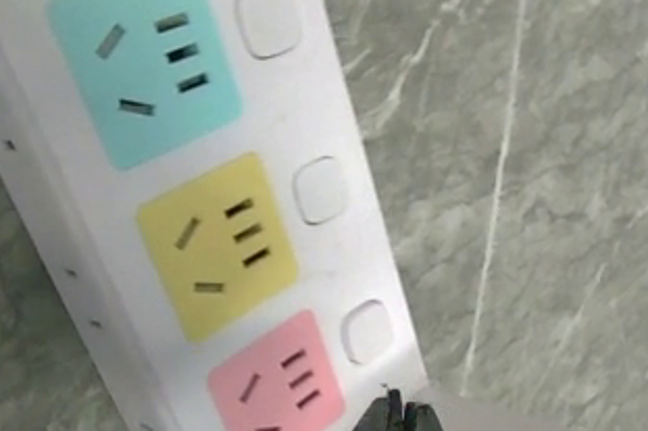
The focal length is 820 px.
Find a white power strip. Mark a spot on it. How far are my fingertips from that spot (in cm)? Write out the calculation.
Where the fingertips would meet: pixel (406, 418), depth ≈ 14.9 cm
White power strip: pixel (146, 78), depth ≈ 16.5 cm
Ahead = object depth - fingertip depth = 16.5 - 14.9 = 1.6 cm
Right of the fingertips ≈ -5.3 cm
Down from the fingertips ≈ -6.7 cm
Distance = √(ahead² + right² + down²) = √(1.6² + (-5.3)² + (-6.7)²) = 8.7 cm
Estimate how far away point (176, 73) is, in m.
0.169
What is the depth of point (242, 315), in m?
0.193
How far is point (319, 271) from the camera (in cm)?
20.7
